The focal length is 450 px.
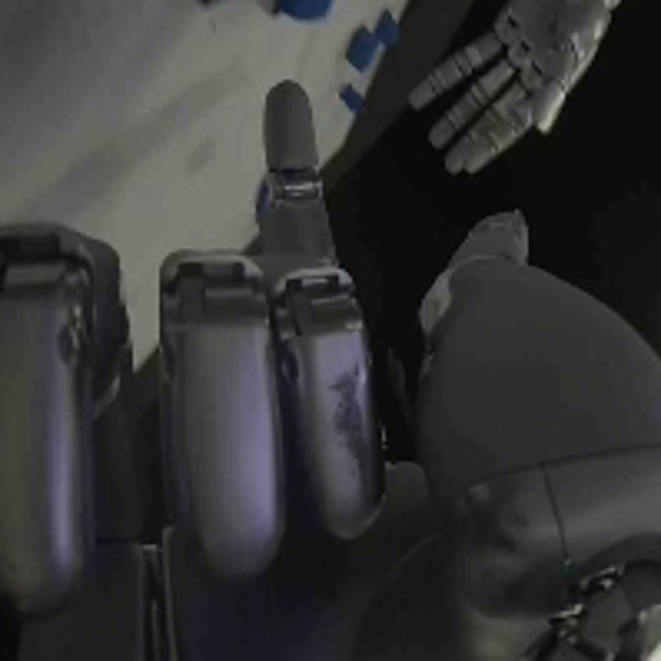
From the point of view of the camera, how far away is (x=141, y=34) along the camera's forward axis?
147mm

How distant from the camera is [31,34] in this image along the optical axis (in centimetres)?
10.6

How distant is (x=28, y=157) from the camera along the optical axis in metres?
0.14

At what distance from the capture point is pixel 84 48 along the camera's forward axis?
0.13 m

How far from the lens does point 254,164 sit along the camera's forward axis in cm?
32.4

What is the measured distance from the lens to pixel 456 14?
0.61m

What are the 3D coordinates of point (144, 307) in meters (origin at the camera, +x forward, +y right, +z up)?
(0.313, -0.135, 0.009)

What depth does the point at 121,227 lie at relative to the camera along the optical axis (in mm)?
224

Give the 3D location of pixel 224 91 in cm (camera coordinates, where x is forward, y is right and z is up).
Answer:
(22.4, -6.0, 10.1)

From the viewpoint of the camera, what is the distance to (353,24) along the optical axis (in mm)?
299

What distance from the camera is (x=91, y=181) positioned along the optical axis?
0.587 ft
